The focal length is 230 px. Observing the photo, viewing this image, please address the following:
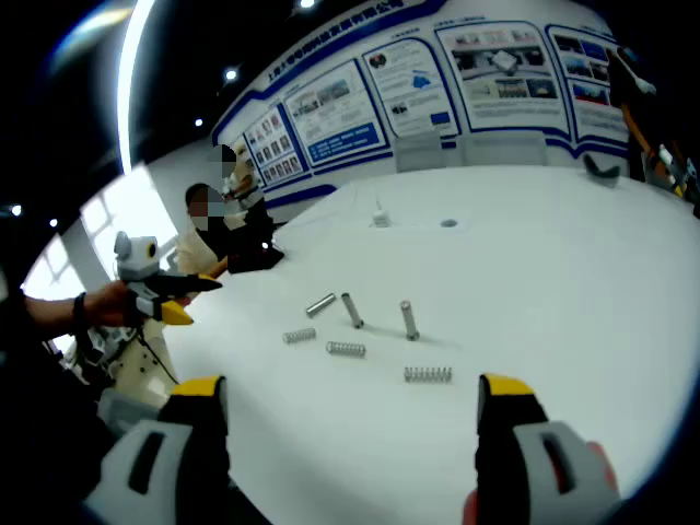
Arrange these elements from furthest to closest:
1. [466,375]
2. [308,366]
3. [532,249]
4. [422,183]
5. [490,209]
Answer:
[422,183] > [490,209] > [532,249] > [308,366] > [466,375]

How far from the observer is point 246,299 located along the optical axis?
0.506 m

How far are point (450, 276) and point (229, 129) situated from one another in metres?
4.383

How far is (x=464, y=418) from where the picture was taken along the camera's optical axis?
16.6 cm

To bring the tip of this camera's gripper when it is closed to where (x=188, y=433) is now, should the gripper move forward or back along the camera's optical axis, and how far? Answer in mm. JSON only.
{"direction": "back", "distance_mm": 74}

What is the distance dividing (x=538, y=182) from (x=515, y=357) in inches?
25.93

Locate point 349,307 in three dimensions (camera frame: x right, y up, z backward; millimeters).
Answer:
(-6, -48, -300)

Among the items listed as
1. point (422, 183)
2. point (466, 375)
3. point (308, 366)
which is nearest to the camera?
point (466, 375)

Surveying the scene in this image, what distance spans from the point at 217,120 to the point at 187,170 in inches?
43.29

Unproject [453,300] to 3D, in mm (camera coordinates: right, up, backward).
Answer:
(139, -41, -299)

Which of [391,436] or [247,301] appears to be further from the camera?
[247,301]

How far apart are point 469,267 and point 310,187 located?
9.871 feet

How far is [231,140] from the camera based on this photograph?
3191 millimetres

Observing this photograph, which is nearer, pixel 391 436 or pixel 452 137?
pixel 391 436

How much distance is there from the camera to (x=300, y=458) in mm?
176

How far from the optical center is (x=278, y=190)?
336.7 cm

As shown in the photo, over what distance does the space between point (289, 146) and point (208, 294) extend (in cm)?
275.8

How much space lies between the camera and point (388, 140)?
201.7cm

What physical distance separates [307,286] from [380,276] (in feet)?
0.499

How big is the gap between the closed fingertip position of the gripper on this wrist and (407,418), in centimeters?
11.6

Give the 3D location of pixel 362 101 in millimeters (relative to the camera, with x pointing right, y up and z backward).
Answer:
(87, 1704, -1840)

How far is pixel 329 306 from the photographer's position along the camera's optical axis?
0.382 meters

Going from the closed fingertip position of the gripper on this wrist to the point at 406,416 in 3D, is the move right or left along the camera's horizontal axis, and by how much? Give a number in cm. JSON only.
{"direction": "right", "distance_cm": 4.8}

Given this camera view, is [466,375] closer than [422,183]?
Yes

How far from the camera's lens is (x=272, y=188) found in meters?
3.405

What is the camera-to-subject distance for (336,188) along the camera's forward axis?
2780 mm

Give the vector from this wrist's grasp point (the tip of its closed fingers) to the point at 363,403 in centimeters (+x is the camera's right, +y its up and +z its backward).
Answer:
(0.7, -8.1, -9.4)
